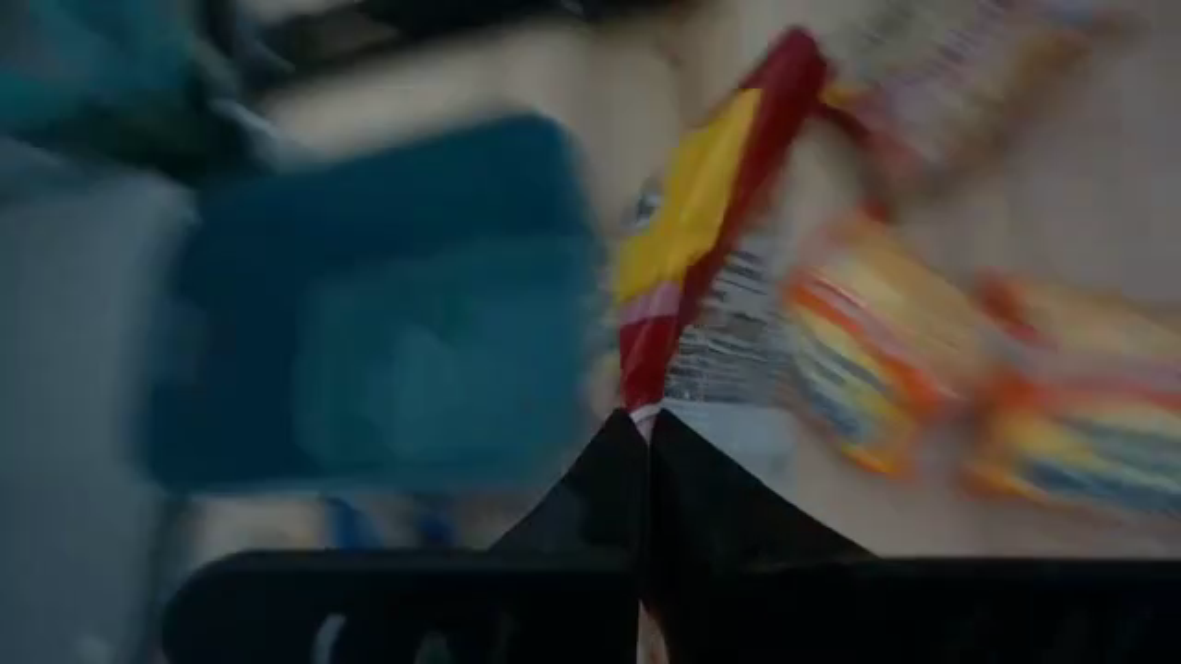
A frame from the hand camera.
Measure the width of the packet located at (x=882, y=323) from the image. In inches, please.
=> It measures about 4.0 inches.
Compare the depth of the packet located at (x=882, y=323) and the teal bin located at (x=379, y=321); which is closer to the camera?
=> It looks like the packet is nearer.
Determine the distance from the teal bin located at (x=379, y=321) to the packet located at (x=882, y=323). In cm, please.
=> My estimate is 32.5 centimetres.
